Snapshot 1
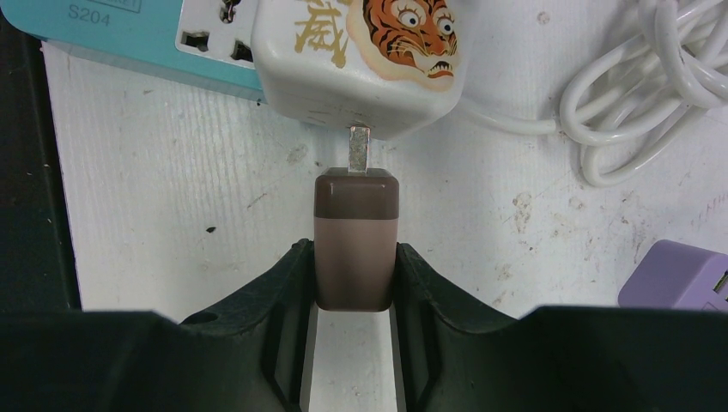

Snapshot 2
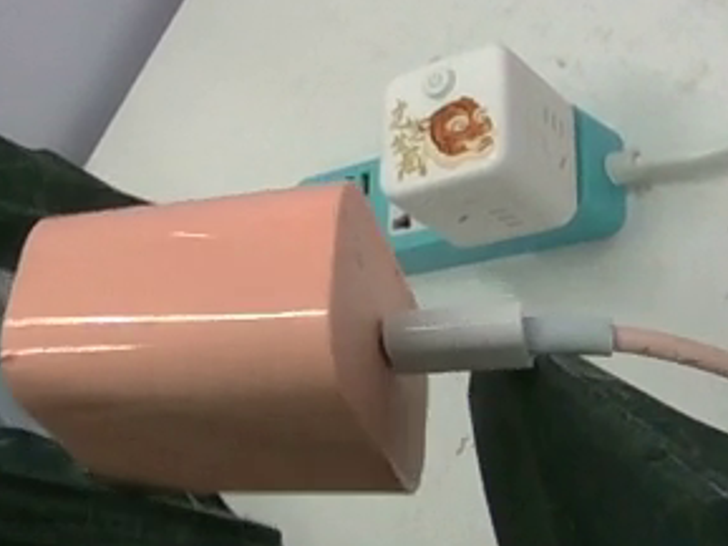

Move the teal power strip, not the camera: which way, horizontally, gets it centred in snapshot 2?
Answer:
left
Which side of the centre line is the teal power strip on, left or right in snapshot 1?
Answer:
left
